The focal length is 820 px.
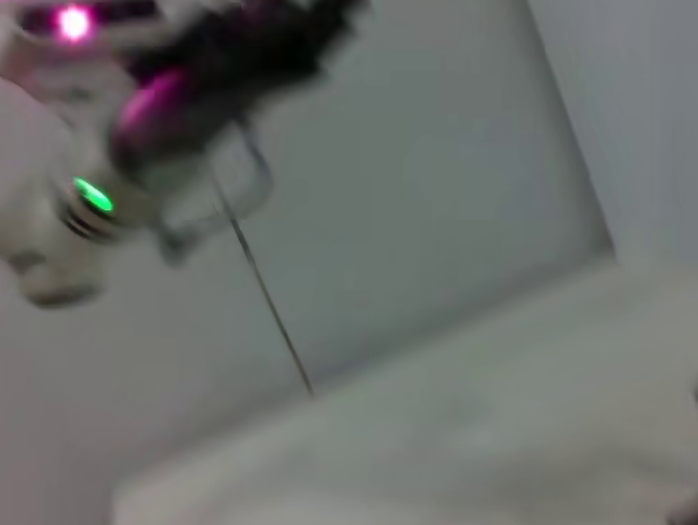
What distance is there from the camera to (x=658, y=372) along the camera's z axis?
1.830 feet

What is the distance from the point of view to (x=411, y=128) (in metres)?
0.870

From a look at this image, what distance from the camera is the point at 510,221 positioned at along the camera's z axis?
91.5 centimetres

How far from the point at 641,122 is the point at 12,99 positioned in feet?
1.907

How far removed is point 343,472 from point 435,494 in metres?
0.105

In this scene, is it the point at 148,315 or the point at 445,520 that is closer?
the point at 445,520

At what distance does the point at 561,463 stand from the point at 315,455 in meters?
0.228

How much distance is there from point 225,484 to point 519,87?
518mm

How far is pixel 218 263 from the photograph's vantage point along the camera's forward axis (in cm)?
84.4

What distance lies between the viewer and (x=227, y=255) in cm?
84.5

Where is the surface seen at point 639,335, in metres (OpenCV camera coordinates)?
(0.223, 0.056, 0.624)

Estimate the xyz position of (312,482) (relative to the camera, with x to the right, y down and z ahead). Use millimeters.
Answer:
(-28, 166, 617)

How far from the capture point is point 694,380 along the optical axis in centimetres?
53.4

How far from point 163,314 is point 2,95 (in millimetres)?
248

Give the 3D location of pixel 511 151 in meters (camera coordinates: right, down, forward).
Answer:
(0.179, -0.122, 0.902)

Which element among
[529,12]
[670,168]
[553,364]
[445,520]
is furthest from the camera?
[529,12]

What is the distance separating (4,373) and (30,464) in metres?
0.096

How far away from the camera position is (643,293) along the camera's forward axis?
702 mm

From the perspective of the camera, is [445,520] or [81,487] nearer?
[445,520]

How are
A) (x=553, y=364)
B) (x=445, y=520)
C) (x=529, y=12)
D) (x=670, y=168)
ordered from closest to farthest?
(x=445, y=520) → (x=553, y=364) → (x=670, y=168) → (x=529, y=12)

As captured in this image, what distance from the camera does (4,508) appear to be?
0.820m

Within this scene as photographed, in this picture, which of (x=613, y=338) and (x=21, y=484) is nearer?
(x=613, y=338)

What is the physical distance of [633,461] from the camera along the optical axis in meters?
0.467
